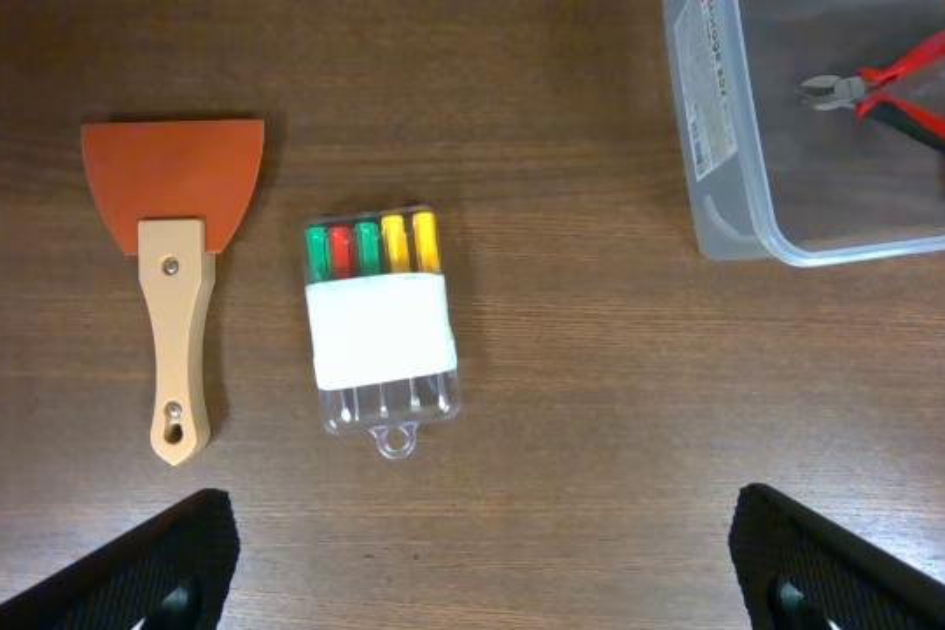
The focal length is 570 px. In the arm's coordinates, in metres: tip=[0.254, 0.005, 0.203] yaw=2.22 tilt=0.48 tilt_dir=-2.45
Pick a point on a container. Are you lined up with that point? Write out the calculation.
Container: at (384, 342)
Where the gripper would land: (494, 389)
Error right in the picture: about -0.055 m
Error up in the picture: about 0.025 m
Picture right, in the arm's axes = (cos(yaw), sin(yaw)) = (cos(2.22), sin(2.22)) = (-0.605, 0.797)
Picture up, in the arm's axes = (-sin(yaw), cos(yaw)) = (-0.797, -0.605)
Move = error right * picture right + error up * picture up = -0.055 * (-0.605, 0.797) + 0.025 * (-0.797, -0.605) = (0.013, -0.059) m
New position = tip + move = (0.254, 0.005) + (0.013, -0.059) = (0.267, -0.054) m
Distance to move = sqrt(0.013^2 + (-0.059)^2) = 0.060 m
Lined up (within 0.02 m)? 0.060 >= 0.02, so no
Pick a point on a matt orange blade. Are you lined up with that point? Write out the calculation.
Matt orange blade: at (168, 168)
Where the gripper would land: (494, 389)
Error right in the picture: about -0.174 m
Error up in the picture: about 0.115 m
Picture right, in the arm's axes = (cos(yaw), sin(yaw)) = (cos(2.22), sin(2.22)) = (-0.605, 0.797)
Picture up, in the arm's axes = (-sin(yaw), cos(yaw)) = (-0.797, -0.605)
Move = error right * picture right + error up * picture up = -0.174 * (-0.605, 0.797) + 0.115 * (-0.797, -0.605) = (0.014, -0.208) m
New position = tip + move = (0.254, 0.005) + (0.014, -0.208) = (0.268, -0.203) m
Distance to move = sqrt(0.014^2 + (-0.208)^2) = 0.208 m
Lined up (within 0.02 m)? 0.208 >= 0.02, so no
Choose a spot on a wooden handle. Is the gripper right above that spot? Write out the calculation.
Wooden handle: at (177, 263)
Where the gripper would land: (494, 389)
Error right in the picture: about -0.167 m
Error up in the picture: about 0.066 m
Picture right, in the arm's axes = (cos(yaw), sin(yaw)) = (cos(2.22), sin(2.22)) = (-0.605, 0.797)
Picture up, in the arm's axes = (-sin(yaw), cos(yaw)) = (-0.797, -0.605)
Move = error right * picture right + error up * picture up = -0.167 * (-0.605, 0.797) + 0.066 * (-0.797, -0.605) = (0.048, -0.173) m
New position = tip + move = (0.254, 0.005) + (0.048, -0.173) = (0.302, -0.168) m
Distance to move = sqrt(0.048^2 + (-0.173)^2) = 0.180 m
Lined up (within 0.02 m)? 0.180 >= 0.02, so no
